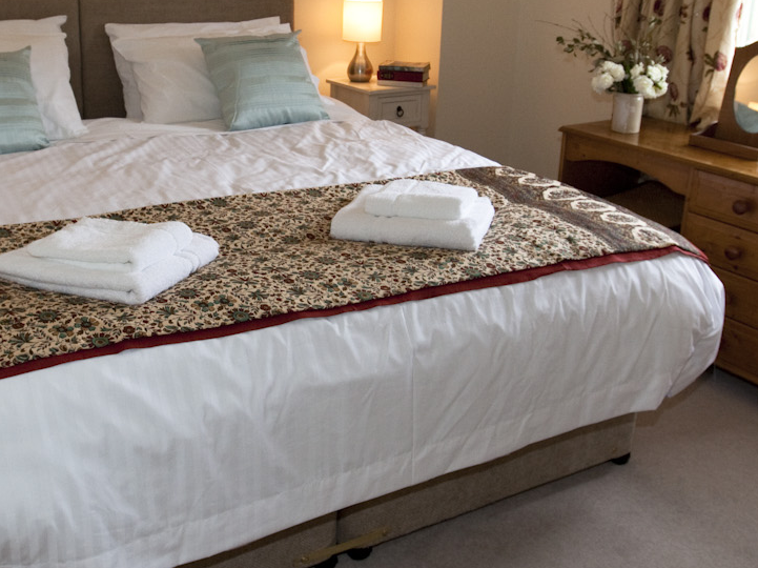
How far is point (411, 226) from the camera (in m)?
2.178
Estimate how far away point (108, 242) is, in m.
1.976
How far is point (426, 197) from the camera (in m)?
2.195
